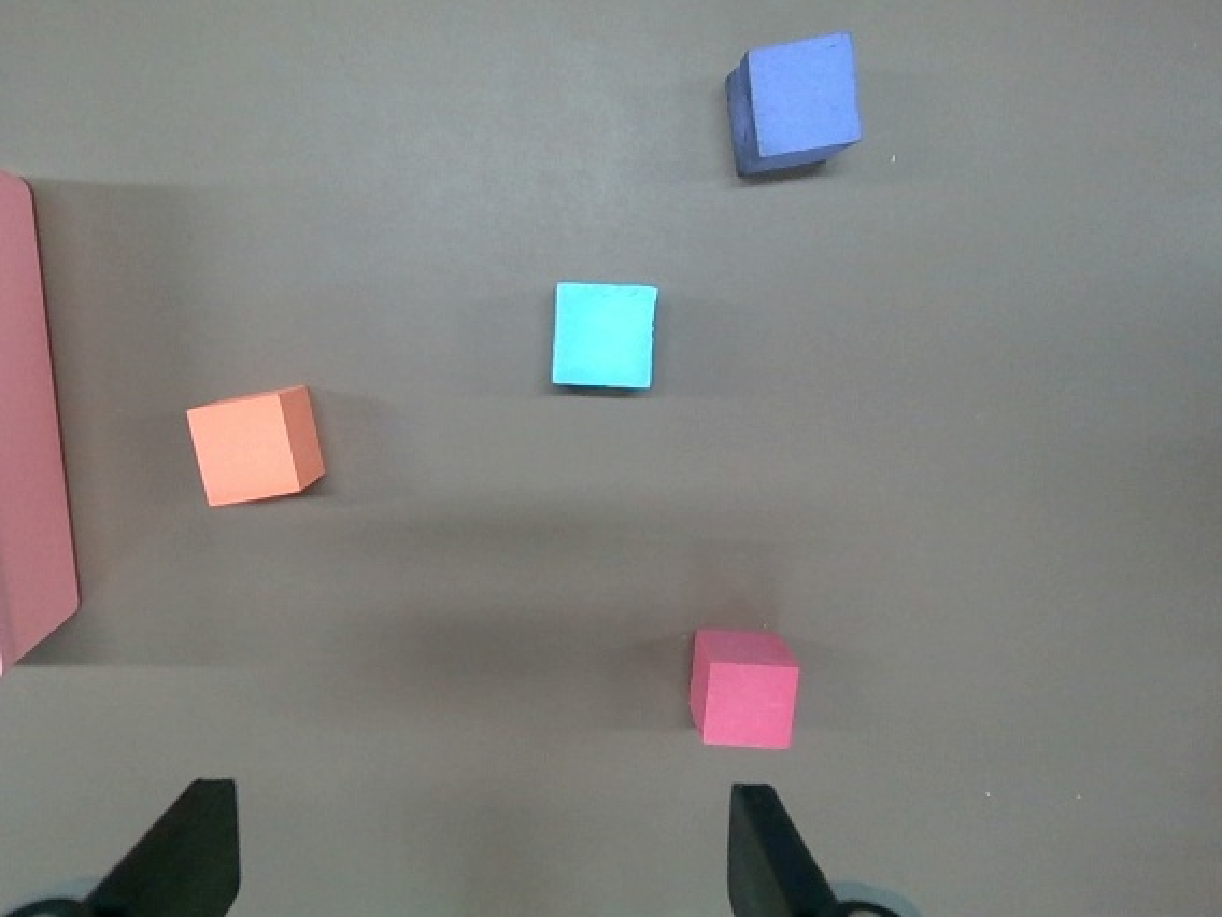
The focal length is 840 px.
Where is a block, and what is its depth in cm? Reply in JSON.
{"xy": [794, 91], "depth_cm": 46.4}
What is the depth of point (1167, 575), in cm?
58.0
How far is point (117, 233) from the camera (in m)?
0.54
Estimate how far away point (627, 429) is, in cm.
56.4
